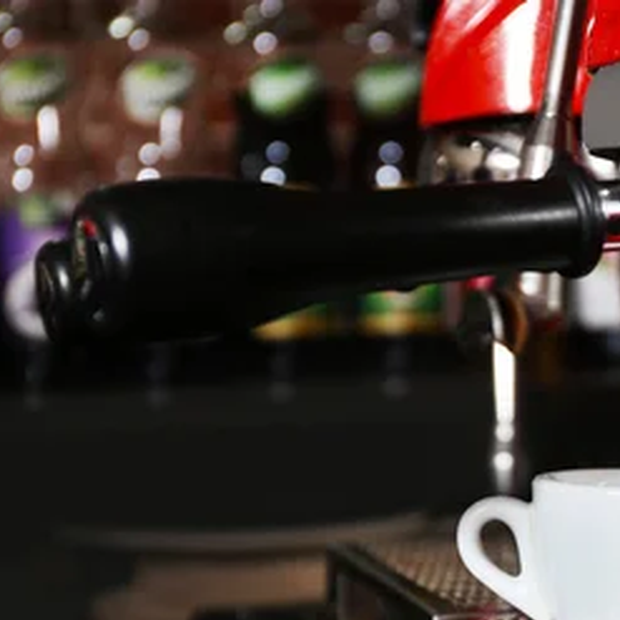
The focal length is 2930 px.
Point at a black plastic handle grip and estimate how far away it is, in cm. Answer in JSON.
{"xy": [294, 249], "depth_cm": 69.5}
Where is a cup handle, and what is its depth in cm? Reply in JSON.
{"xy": [525, 553], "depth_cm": 82.1}
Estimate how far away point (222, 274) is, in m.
0.687
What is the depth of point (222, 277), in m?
0.687
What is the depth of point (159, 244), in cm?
67.8
